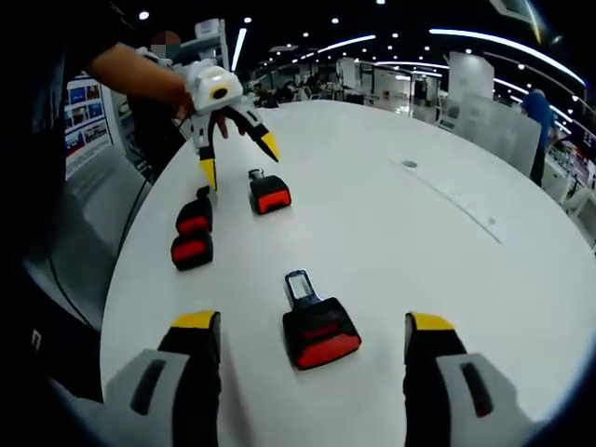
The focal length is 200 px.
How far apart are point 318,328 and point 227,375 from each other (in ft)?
0.293

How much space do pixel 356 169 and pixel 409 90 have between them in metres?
6.121

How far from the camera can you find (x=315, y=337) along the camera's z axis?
117mm

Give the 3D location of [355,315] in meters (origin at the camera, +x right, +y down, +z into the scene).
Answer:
(0.044, 0.075, 0.156)

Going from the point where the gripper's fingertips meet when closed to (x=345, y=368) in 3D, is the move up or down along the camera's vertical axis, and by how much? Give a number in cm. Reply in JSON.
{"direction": "down", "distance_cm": 4.5}

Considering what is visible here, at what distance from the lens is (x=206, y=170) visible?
10.21 inches

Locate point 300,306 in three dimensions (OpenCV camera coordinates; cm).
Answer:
(-0.3, 6.1, 14.6)

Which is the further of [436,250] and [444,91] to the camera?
[444,91]

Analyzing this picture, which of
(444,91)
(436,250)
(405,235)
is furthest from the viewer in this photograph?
(444,91)

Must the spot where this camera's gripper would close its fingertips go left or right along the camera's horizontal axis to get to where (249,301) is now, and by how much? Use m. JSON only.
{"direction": "left", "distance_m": 0.057}

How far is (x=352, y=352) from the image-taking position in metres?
0.129

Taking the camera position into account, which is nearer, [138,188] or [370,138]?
[138,188]

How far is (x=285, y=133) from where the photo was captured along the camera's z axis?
0.597 m

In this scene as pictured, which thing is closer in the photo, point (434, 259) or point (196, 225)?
point (434, 259)

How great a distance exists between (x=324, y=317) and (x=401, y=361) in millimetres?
79

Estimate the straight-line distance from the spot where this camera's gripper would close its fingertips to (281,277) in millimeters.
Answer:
73

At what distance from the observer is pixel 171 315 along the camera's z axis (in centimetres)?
16.0

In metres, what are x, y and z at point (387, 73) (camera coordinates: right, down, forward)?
(2.476, -4.640, 4.089)

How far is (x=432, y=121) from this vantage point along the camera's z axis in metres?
3.740

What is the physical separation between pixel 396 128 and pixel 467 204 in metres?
0.516

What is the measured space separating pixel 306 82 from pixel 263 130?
5.984 m

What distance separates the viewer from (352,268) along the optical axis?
0.193 metres

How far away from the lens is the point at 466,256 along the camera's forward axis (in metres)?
0.183

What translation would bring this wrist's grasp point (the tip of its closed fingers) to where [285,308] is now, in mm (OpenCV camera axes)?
(-21, 10, 41)

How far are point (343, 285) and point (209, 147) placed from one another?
25.9 cm

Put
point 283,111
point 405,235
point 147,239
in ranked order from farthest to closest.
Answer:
point 283,111 > point 147,239 > point 405,235

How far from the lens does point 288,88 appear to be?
4.720 meters
